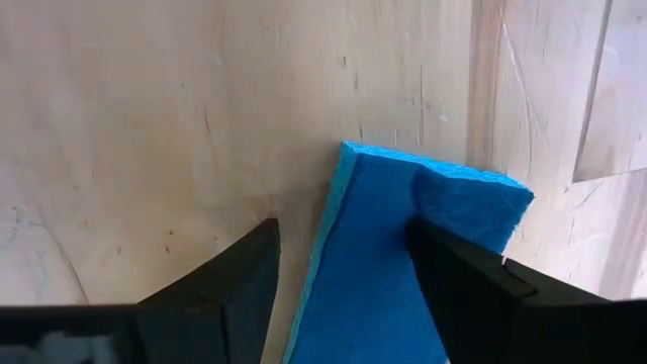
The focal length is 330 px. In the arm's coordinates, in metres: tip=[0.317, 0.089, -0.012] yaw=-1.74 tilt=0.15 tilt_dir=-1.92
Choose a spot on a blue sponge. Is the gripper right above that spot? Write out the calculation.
Blue sponge: pixel (404, 264)
Going straight down, the gripper lands at: (353, 235)
Error right in the image ≈ 0.017 m
Error up in the image ≈ -0.009 m
Image right, in the arm's axes = (cos(yaw), sin(yaw)) = (cos(-1.74), sin(-1.74)) = (-0.168, -0.986)
Image up, in the arm's axes = (-sin(yaw), cos(yaw)) = (0.986, -0.168)
Move = error right × image right + error up × image up = 0.017 × (-0.168, -0.986) + (-0.009) × (0.986, -0.168) = (-0.012, -0.015) m
New position = tip + move = (0.317, 0.089) + (-0.012, -0.015) = (0.305, 0.074) m
Length of the move = √((-0.012)² + (-0.015)²) = 0.019 m
Lined up (within 0.02 m)? 0.019 < 0.02, so yes
